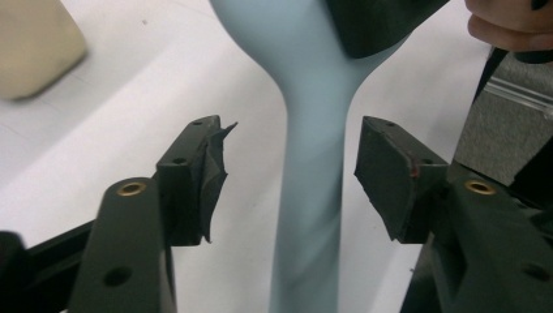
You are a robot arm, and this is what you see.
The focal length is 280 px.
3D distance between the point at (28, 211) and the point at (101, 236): 175mm
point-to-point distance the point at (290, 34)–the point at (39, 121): 229mm
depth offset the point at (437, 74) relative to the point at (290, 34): 159mm
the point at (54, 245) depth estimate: 68mm
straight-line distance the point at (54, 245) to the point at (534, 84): 1662mm
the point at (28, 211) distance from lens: 181mm
